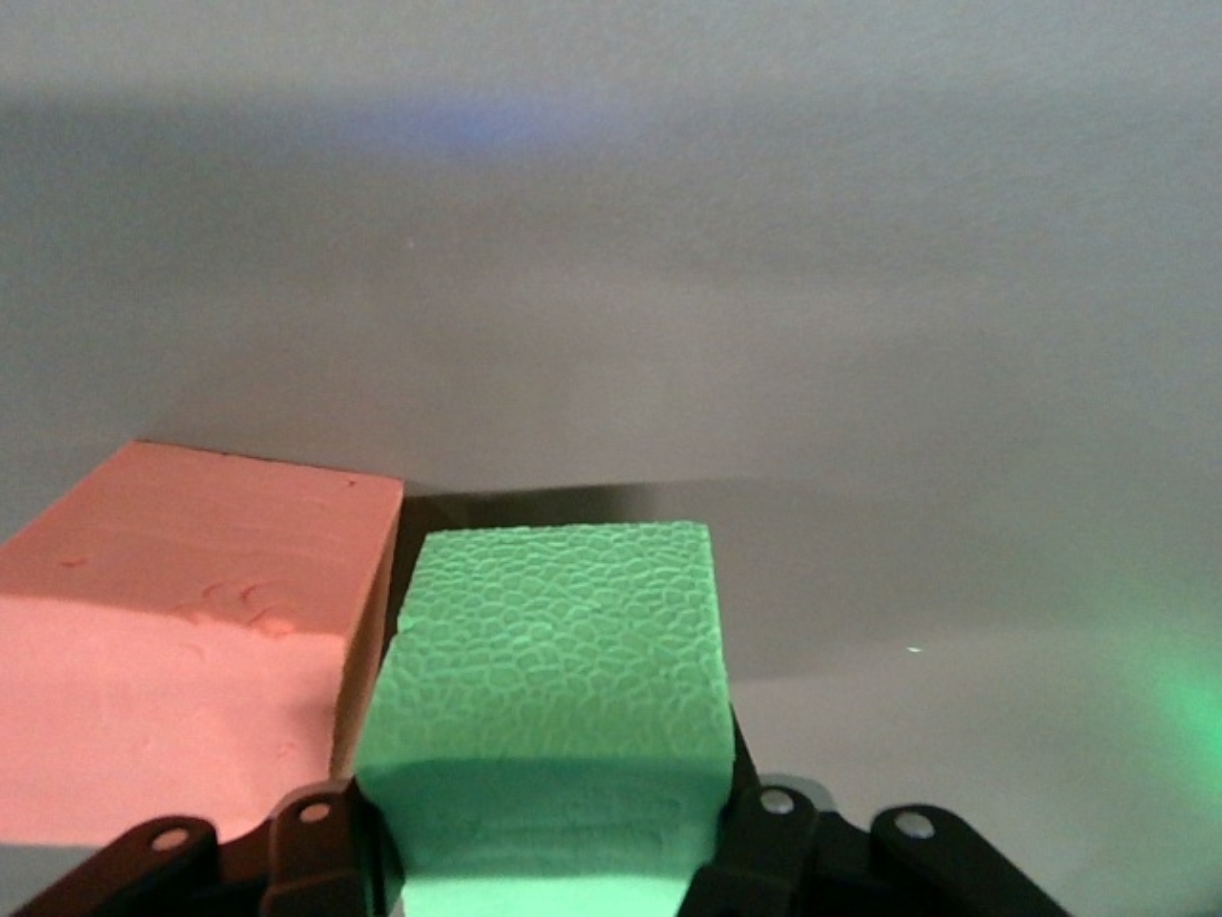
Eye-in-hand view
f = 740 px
Looking at the picture, what's the actual width of the green block at pixel (x=548, y=734)?
Options: 5.7 centimeters | 8.1 centimeters
Answer: 5.7 centimeters
the depth at the green block at pixel (x=548, y=734)?
Options: 11.3 centimeters | 7.0 centimeters | 4.3 centimeters | 2.6 centimeters
Answer: 11.3 centimeters
